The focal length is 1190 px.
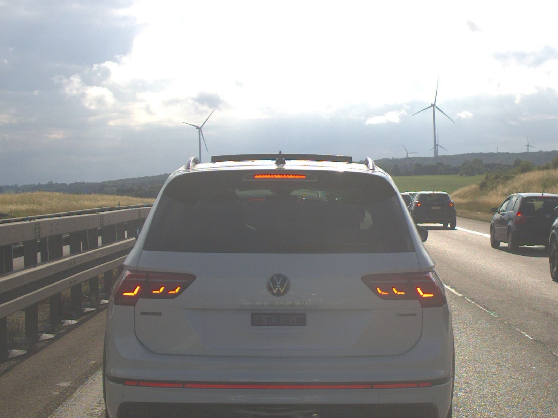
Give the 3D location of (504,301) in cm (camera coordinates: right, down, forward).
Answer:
(302, 123, 1594)

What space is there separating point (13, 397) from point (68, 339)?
12.0ft

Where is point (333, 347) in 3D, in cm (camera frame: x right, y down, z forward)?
(26, 65, 563)

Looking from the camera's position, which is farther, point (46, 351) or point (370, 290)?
point (46, 351)

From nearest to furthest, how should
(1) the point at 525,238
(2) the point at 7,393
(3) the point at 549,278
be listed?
(2) the point at 7,393 → (3) the point at 549,278 → (1) the point at 525,238

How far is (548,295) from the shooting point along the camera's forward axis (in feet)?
55.7

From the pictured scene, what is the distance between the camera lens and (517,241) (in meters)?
29.3

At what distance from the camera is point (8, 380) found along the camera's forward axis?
973 cm

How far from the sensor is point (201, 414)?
5730 mm

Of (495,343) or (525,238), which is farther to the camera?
(525,238)

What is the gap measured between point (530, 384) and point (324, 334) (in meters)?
3.98

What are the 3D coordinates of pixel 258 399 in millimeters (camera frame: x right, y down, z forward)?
(-92, 866, 5480)

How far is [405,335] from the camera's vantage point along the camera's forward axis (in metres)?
5.57

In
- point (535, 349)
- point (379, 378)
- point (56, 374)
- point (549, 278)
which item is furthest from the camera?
point (549, 278)

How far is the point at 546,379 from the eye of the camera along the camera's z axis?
9352 millimetres

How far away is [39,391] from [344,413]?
3956mm

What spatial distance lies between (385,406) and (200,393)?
964 mm

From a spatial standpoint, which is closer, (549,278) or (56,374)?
(56,374)

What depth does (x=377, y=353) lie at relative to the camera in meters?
5.58

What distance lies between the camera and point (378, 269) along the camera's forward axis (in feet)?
18.4

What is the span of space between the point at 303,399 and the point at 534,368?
492 cm

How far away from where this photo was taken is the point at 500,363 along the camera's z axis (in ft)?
33.5

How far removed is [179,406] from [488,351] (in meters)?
5.92
